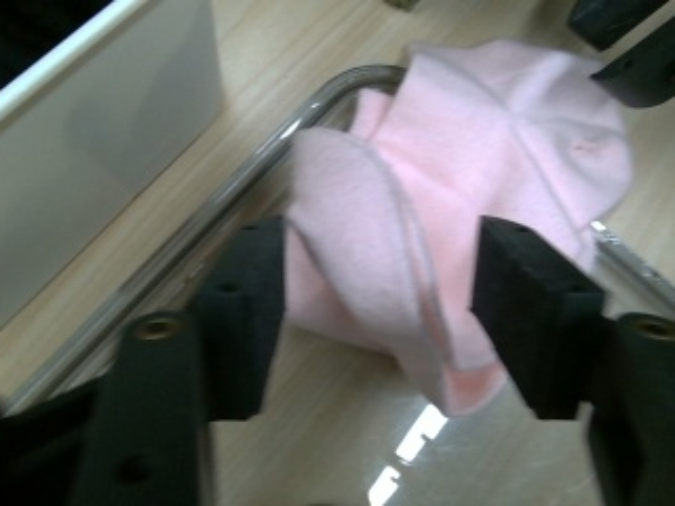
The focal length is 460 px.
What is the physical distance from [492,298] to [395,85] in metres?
0.114

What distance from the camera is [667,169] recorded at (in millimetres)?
180

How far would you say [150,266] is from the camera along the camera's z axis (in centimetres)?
15.4

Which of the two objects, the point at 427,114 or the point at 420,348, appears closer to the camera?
the point at 420,348

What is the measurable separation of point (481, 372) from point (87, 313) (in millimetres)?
124

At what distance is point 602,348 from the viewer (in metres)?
0.069

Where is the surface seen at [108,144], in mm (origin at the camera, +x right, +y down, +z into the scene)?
(-58, -28, 118)

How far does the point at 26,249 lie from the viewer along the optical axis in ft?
0.401

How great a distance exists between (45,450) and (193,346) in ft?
0.075

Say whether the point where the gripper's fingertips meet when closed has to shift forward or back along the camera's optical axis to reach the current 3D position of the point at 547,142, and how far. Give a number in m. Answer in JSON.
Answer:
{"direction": "forward", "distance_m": 0.025}

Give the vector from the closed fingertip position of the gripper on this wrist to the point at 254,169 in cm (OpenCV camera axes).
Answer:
(-4.3, -3.2, 5.3)

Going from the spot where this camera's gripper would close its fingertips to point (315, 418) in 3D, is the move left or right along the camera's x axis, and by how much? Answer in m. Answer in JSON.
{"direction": "left", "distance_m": 0.021}

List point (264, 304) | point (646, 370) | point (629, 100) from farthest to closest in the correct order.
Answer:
point (629, 100) → point (264, 304) → point (646, 370)

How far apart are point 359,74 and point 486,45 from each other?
0.163ft

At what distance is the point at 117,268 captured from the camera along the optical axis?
0.505 feet

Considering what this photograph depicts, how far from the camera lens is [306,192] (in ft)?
0.336

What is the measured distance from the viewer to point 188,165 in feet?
0.533

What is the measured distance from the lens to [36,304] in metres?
0.149

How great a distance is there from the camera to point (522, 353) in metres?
0.078

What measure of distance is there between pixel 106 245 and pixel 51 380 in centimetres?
4.5

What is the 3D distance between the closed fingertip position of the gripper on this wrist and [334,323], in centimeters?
3.1

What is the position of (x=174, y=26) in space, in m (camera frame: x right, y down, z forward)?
(-0.037, -0.052, 0.105)

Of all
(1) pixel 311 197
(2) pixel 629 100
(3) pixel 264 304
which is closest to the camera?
(3) pixel 264 304

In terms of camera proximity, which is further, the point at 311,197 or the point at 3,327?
the point at 3,327

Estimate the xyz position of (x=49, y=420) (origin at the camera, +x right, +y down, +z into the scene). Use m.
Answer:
(-0.039, 0.023, 0.063)

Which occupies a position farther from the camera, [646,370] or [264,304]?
[264,304]
